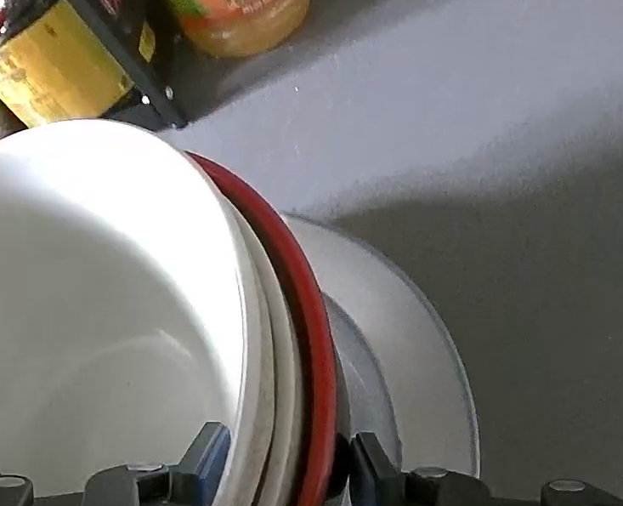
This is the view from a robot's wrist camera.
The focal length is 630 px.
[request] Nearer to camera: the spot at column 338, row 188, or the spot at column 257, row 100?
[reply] spot at column 338, row 188
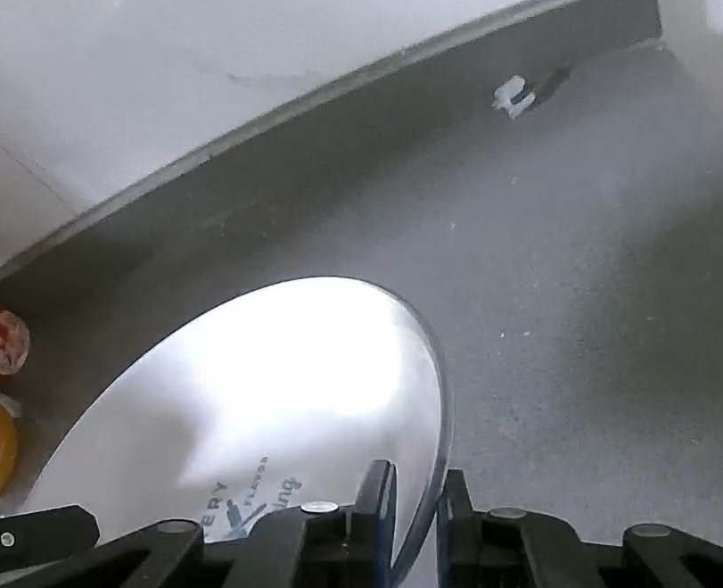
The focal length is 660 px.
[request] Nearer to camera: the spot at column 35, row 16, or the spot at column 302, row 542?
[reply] spot at column 302, row 542
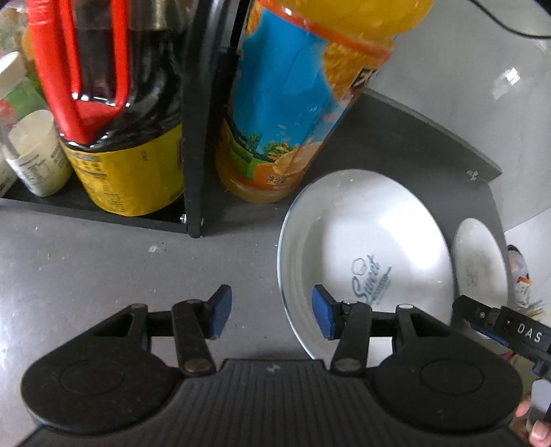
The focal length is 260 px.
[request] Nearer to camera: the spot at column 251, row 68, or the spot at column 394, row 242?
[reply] spot at column 251, row 68
